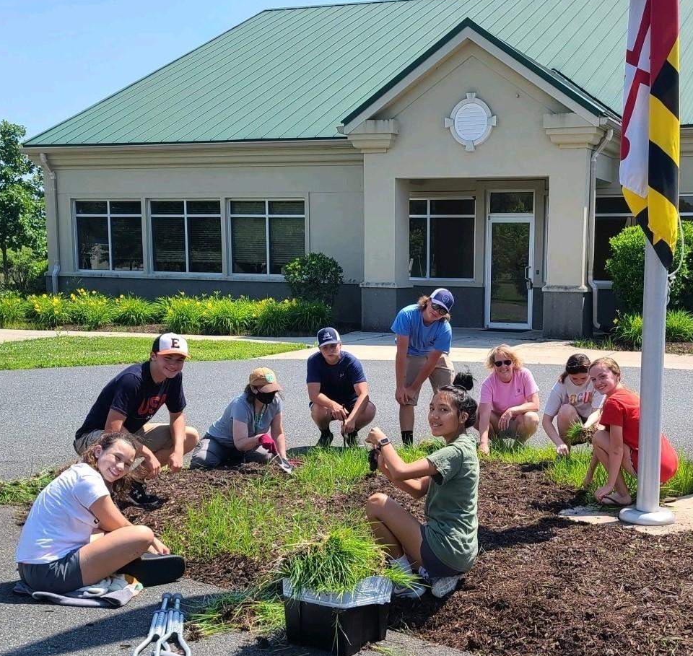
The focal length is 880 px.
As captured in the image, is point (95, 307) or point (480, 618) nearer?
point (480, 618)

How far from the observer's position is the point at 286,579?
451cm

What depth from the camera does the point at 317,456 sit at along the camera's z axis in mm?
7865

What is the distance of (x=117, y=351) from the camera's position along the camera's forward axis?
15.9 metres

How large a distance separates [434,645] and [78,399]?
8001 mm

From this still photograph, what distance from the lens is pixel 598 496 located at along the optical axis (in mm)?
6386

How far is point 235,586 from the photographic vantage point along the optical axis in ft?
17.5

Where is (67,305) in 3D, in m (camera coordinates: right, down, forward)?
(-6.67, -0.53, 21.02)

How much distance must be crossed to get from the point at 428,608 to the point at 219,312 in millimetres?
14792

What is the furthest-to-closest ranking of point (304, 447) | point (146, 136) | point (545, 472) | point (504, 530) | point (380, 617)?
point (146, 136) > point (304, 447) > point (545, 472) > point (504, 530) > point (380, 617)

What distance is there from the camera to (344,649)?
4440 mm

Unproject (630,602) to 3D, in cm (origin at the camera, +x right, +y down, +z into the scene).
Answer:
(152, 147, 471)

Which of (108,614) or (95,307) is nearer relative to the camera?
(108,614)

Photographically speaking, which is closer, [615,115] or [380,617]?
[380,617]

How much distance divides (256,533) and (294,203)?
1599 centimetres

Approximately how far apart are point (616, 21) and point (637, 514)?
61.4 feet

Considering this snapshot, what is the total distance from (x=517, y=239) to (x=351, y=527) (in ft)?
50.3

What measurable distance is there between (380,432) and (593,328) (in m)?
14.0

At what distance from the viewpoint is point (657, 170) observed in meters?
6.13

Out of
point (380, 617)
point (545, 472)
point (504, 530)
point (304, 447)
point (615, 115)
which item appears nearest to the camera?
point (380, 617)

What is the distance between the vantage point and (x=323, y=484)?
22.7ft

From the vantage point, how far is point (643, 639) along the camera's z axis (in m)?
4.33

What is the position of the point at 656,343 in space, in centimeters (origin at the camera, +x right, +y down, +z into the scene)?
(215, 11, 611)
